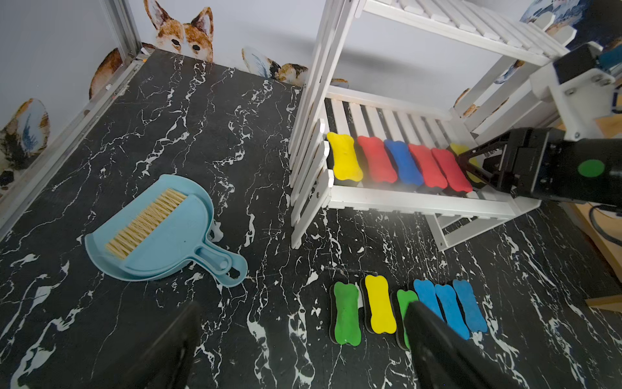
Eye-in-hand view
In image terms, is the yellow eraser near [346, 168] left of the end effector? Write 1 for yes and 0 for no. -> 0
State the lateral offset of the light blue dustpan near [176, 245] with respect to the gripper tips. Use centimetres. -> My estimate is 16.9 cm left.
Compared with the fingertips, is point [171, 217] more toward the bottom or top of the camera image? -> Point [171, 217] is closer to the top edge than the fingertips.
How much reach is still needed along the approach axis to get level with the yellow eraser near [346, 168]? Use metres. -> Approx. 0.172 m.
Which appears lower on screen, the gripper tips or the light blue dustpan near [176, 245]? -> The gripper tips are lower in the photo.
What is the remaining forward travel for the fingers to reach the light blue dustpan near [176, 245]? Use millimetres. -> 163 mm more.
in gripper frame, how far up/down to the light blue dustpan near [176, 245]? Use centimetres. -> Shift 10.2 cm down.
